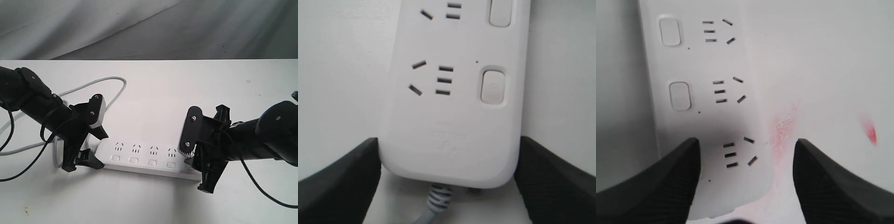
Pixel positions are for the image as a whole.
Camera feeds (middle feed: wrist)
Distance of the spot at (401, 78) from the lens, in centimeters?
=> 11 centimeters.
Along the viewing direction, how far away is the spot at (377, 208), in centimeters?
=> 9 centimeters.
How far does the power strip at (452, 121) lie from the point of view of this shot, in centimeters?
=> 11 centimeters.
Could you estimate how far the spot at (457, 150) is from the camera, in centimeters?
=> 10 centimeters.
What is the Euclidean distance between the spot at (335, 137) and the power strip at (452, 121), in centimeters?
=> 8 centimeters.
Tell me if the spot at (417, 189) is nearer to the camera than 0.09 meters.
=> Nope.
